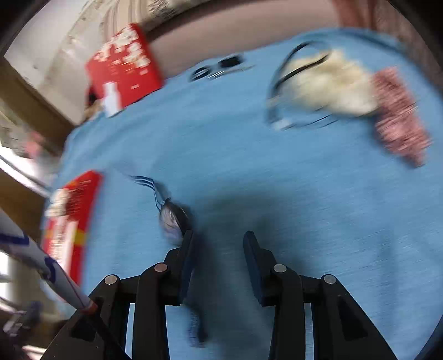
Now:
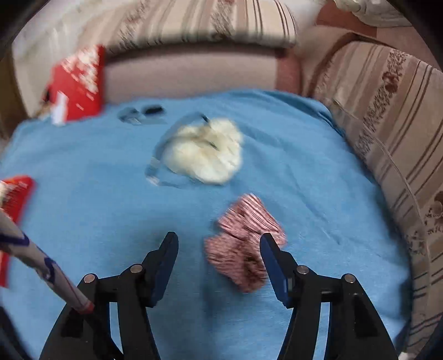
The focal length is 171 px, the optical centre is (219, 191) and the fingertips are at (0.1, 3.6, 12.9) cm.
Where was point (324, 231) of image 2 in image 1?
out of view
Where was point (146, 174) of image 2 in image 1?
[264, 120]
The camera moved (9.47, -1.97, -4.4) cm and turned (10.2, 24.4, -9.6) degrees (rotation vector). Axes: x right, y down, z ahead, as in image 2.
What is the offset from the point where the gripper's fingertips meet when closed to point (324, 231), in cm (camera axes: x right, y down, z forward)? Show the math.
Same point in image 1: out of view, so can't triangulate
Depth ≈ 19.2 cm
Right of the camera ≈ 14.0 cm
Down from the camera ≈ 5.4 cm
Offset = (right, down, depth) − fingertips = (14.0, 5.4, 19.2) − (0.1, 3.6, 12.9) = (13.9, 1.8, 6.3) cm
Is that point where the fingertips would close? no
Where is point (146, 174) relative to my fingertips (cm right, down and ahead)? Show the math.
Same point in image 1: (264, 120)
Lens distortion: too large to triangulate
Depth ≈ 24.7 cm
Right of the camera ≈ -11.3 cm
Down from the camera ≈ -2.7 cm
Offset = (right, down, depth) − fingertips = (-11.3, -2.7, 24.7) − (0.1, 3.6, 12.9) = (-11.4, -6.3, 11.8) cm
Is that point where the fingertips would close? no
